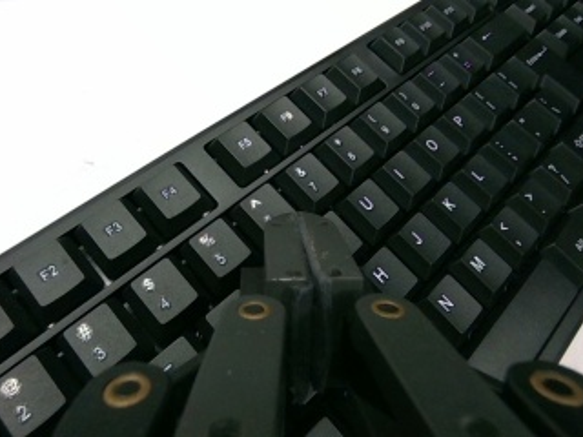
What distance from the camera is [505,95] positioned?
0.165 meters

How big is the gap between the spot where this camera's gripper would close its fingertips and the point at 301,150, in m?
0.037

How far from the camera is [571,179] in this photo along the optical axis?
154 millimetres

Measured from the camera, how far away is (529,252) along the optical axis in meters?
0.137

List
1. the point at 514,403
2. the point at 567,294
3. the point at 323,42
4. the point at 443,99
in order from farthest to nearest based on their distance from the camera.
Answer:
the point at 323,42, the point at 443,99, the point at 567,294, the point at 514,403

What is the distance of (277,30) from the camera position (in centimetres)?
18.7

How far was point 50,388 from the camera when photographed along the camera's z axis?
0.283 feet

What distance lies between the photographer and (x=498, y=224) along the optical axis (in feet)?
0.449

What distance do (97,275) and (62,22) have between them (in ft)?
0.409

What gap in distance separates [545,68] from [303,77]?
4.39 inches

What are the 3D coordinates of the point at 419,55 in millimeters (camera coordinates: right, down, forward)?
(53, -67, 166)

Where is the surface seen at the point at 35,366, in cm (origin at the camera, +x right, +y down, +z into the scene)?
(-6.0, 3.5, 8.8)

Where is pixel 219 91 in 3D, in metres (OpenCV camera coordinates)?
(-0.030, -0.053, 0.163)

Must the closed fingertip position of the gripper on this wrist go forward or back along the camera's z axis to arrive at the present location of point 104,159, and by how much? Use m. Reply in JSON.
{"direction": "forward", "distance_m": 0.025}

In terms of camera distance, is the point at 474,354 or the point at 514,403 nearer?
the point at 514,403

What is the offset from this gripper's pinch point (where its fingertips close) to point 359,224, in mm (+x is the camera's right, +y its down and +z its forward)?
(19, -6, 11)

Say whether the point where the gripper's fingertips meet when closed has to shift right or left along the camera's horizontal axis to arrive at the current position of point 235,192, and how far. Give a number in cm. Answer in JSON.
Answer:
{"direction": "left", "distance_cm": 1.9}

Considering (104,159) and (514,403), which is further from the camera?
(104,159)

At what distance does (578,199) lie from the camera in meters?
0.156

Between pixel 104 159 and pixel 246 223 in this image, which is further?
pixel 104 159

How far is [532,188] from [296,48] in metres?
0.115

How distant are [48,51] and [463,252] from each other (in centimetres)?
17.5

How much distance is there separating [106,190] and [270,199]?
4.8cm

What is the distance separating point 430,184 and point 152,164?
9.3 centimetres

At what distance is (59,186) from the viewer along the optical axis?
0.427 feet

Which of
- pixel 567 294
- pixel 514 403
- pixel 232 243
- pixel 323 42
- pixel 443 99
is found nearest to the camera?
pixel 514 403

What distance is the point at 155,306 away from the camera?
99mm
